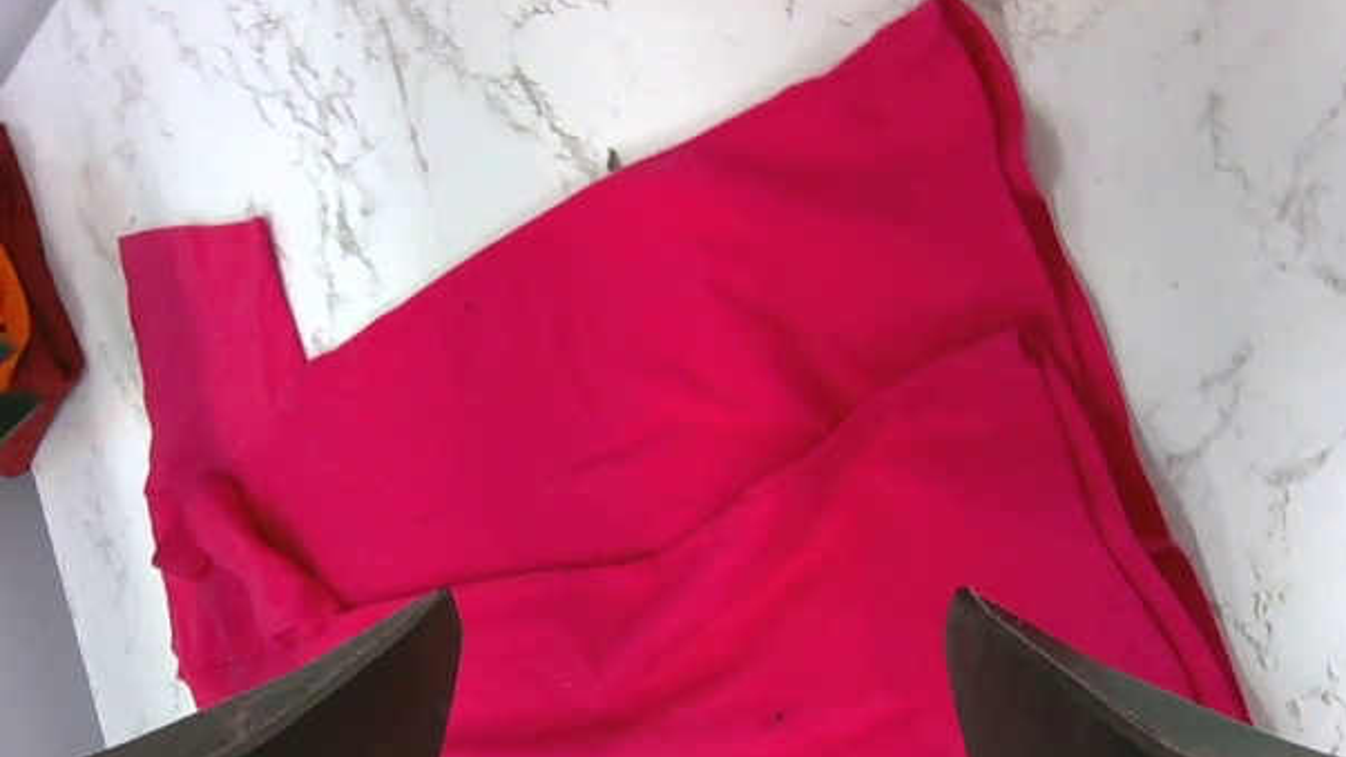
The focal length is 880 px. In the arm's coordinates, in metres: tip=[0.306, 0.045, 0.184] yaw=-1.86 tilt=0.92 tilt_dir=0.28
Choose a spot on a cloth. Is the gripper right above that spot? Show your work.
Cloth: at (782, 391)
Going straight down, the gripper lands at: (991, 504)
Error right in the image ≈ -0.077 m
Error up in the image ≈ 0.035 m
Image right, in the arm's axes = (cos(yaw), sin(yaw)) = (cos(-1.86), sin(-1.86)) = (-0.285, -0.958)
Image up, in the arm's axes = (-sin(yaw), cos(yaw)) = (0.958, -0.285)
Move = error right · image right + error up · image up = -0.077 · (-0.285, -0.958) + 0.035 · (0.958, -0.285) = (0.055, 0.064) m
New position = tip + move = (0.306, 0.045) + (0.055, 0.064) = (0.361, 0.109) m
Length of the move = √(0.055² + 0.064²) = 0.084 m
Lined up (within 0.02 m)? 0.084 ≥ 0.02, so no
